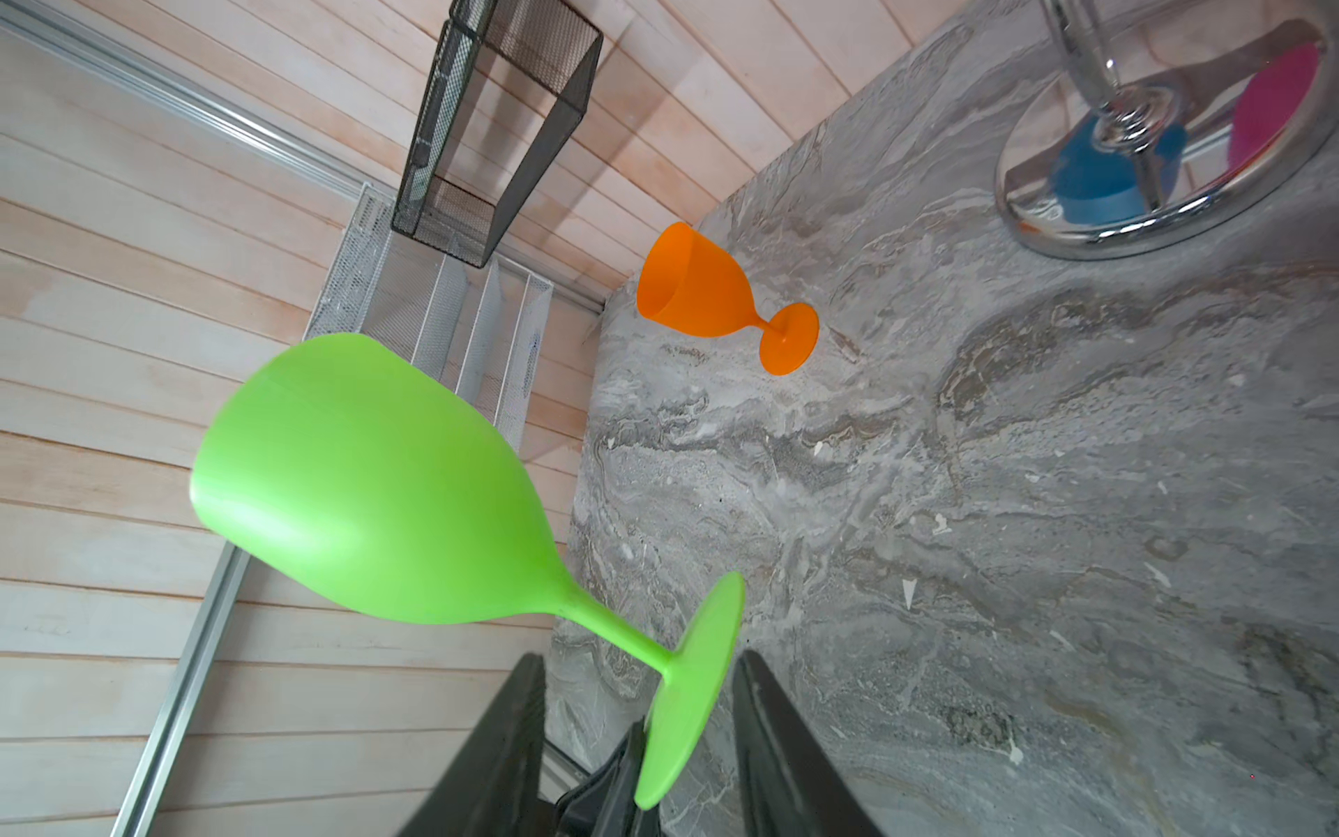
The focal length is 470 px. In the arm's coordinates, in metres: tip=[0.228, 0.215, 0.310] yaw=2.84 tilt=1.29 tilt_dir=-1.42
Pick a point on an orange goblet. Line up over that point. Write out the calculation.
Orange goblet: at (694, 294)
Spot straight below the gripper: (1119, 707)
Offset right in the image: about -0.112 m
Offset up in the image: about 0.278 m
Image right, in the arm's axes = (cos(yaw), sin(yaw)) = (cos(2.84), sin(2.84)) = (-0.955, 0.297)
Image up, in the arm's axes = (-sin(yaw), cos(yaw)) = (-0.297, -0.955)
Move = offset right * image right + offset up * image up = -0.112 * (-0.955, 0.297) + 0.278 * (-0.297, -0.955) = (0.024, -0.299) m
Target = tip + move = (0.228, 0.215) + (0.024, -0.299) = (0.252, -0.084) m
Distance to move = sqrt(0.024^2 + (-0.299)^2) = 0.300 m
Lined up to begin with (within 0.02 m)? 0.300 >= 0.02, so no
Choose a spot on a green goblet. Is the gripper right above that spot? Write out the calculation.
Green goblet: at (356, 475)
Spot straight below the gripper: (1119, 707)
Offset right in the image: about -0.065 m
Offset up in the image: about 0.053 m
Image right, in the arm's axes = (cos(yaw), sin(yaw)) = (cos(2.84), sin(2.84)) = (-0.955, 0.297)
Image up, in the arm's axes = (-sin(yaw), cos(yaw)) = (-0.297, -0.955)
Move = offset right * image right + offset up * image up = -0.065 * (-0.955, 0.297) + 0.053 * (-0.297, -0.955) = (0.046, -0.070) m
Target = tip + move = (0.228, 0.215) + (0.046, -0.070) = (0.274, 0.145) m
Distance to move = sqrt(0.046^2 + (-0.070)^2) = 0.084 m
Lined up (within 0.02 m)? 0.084 >= 0.02, so no
